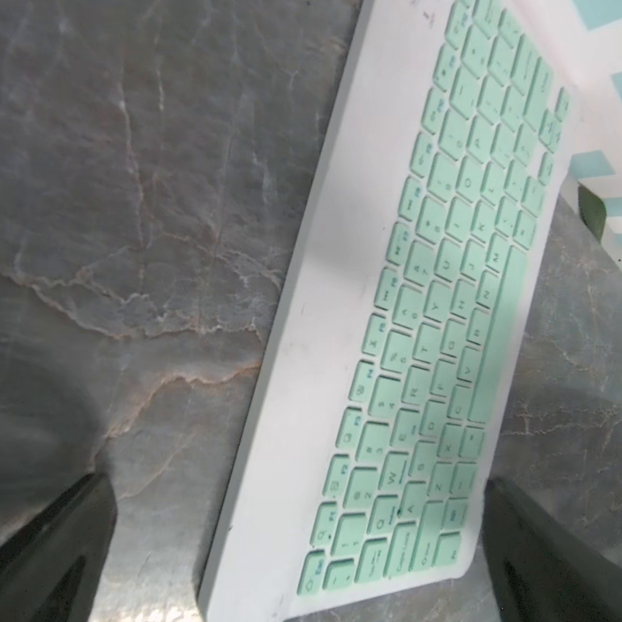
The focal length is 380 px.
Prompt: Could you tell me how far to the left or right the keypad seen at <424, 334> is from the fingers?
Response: Right 2.2 in

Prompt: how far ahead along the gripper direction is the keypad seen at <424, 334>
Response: Around 2.9 in

